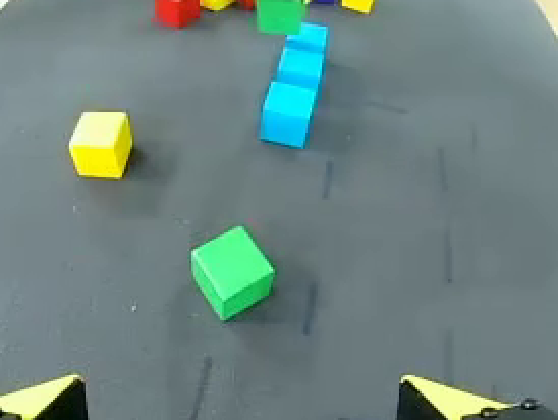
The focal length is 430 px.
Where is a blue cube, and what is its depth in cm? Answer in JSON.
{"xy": [288, 109], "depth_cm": 26.6}
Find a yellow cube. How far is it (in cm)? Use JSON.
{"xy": [102, 139], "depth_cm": 24.1}
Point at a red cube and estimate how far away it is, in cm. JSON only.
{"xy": [178, 1], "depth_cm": 33.4}
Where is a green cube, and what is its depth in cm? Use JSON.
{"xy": [282, 7], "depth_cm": 26.2}
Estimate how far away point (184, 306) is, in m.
0.224
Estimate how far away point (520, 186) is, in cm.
28.8
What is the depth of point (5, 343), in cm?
20.2
